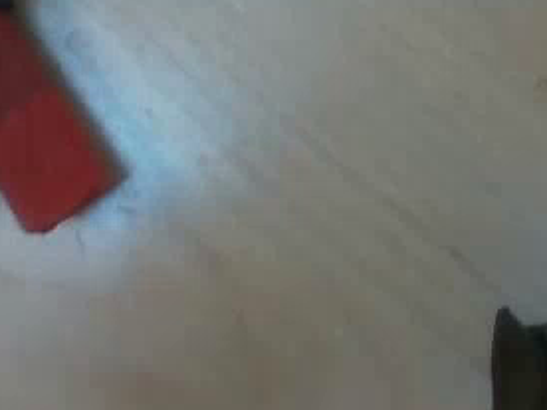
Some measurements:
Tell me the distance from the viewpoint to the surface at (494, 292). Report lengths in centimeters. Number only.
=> 29
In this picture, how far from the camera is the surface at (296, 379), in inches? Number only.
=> 11
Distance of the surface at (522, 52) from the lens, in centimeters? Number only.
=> 29
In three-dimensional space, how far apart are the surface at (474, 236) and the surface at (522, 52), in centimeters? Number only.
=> 4
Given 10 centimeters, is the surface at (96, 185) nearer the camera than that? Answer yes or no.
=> No
